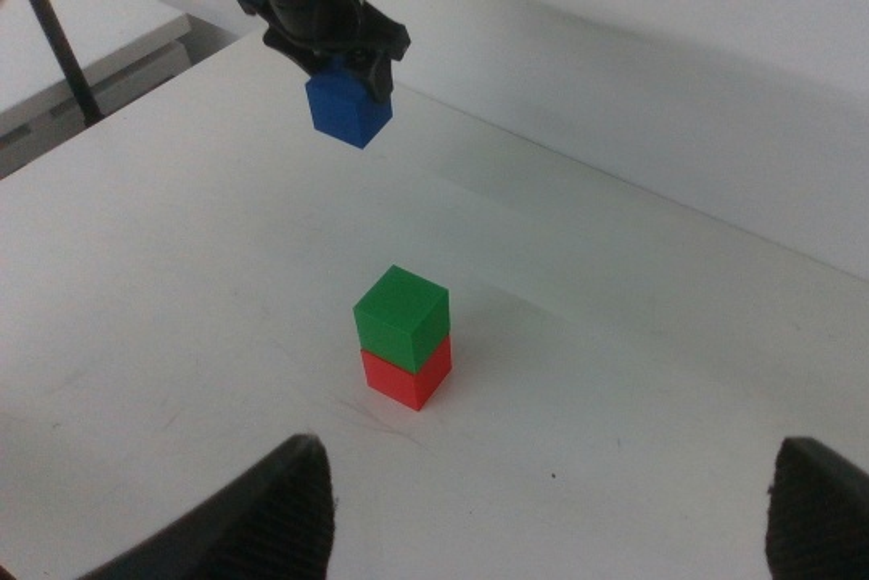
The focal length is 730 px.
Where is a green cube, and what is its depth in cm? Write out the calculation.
Pixel: (403, 313)
Endpoints: (364, 298), (443, 338)
Size in pixels = sqrt((443 - 364)^2 + (338 - 298)^2) = 89 px
Physical size ≈ 6.9 cm
Distance from the camera = focal length * physical size / size in pixels = 730 * 6.9 / 89 = 56.6 cm
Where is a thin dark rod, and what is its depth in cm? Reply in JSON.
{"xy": [81, 91], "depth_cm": 78.6}
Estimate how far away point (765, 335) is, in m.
0.652
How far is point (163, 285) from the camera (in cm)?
65.5
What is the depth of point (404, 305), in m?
0.522
